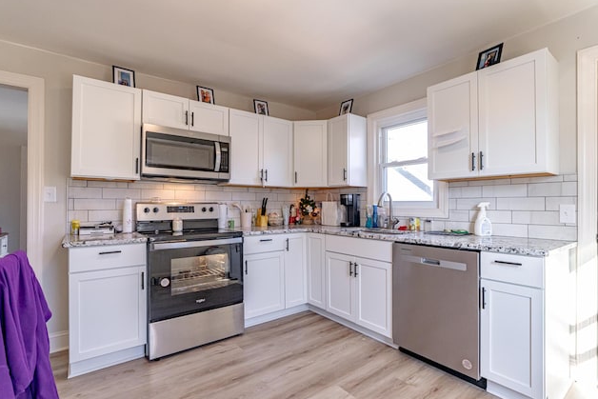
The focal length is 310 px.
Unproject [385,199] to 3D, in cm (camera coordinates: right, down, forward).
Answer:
(91, 0, 328)

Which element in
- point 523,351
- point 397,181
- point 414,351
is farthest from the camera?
point 397,181

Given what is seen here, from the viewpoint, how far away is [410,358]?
7.56 feet

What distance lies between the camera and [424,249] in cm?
216

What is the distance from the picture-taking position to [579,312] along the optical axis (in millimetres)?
1991

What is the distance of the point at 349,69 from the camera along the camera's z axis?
2.87m

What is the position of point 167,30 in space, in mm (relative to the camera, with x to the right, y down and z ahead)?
(-939, -1201, 2221)

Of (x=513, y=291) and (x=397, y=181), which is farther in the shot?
(x=397, y=181)

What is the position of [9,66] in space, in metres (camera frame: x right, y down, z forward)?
(-2.21, -1.02, 2.39)

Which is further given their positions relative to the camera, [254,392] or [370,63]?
[370,63]

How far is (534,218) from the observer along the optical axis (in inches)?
86.0

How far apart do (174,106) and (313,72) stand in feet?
4.29

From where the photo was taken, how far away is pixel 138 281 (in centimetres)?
229

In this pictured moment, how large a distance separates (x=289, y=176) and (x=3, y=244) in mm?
3949

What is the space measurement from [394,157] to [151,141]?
233cm

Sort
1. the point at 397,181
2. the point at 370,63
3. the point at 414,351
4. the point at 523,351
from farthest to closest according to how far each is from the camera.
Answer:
1. the point at 397,181
2. the point at 370,63
3. the point at 414,351
4. the point at 523,351

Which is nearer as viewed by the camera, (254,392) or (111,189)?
(254,392)

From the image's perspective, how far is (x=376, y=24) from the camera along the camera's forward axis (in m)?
2.14

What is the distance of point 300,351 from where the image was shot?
2422 millimetres

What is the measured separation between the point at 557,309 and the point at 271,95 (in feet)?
10.2

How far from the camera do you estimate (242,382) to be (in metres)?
2.02

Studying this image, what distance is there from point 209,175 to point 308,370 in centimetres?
182

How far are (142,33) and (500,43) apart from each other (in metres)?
2.67
